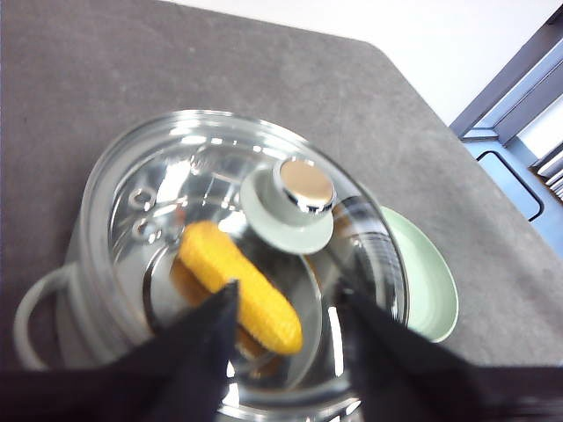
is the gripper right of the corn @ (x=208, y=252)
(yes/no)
Yes.
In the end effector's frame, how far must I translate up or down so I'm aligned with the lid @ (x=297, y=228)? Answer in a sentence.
The up/down offset of the lid @ (x=297, y=228) from the tool axis, in gripper coordinates, is 2.8 centimetres down.
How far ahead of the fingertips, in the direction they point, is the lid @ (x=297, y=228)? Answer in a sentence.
The gripper's remaining advance to be level with the lid @ (x=297, y=228) is 12.1 centimetres.
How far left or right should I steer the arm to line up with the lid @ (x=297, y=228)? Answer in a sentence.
Compared with the fingertips, the lid @ (x=297, y=228) sits off to the side by 0.6 centimetres right.
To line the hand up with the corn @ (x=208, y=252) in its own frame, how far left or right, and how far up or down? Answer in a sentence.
The sideways and vertical offset from the gripper's axis to the corn @ (x=208, y=252) is 6.5 centimetres left and 7.3 centimetres down.
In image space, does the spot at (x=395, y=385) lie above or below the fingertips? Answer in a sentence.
In the image, the spot at (x=395, y=385) is below the fingertips.
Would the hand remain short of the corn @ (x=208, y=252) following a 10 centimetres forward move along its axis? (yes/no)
Yes.
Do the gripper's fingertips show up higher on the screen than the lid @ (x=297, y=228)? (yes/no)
No.
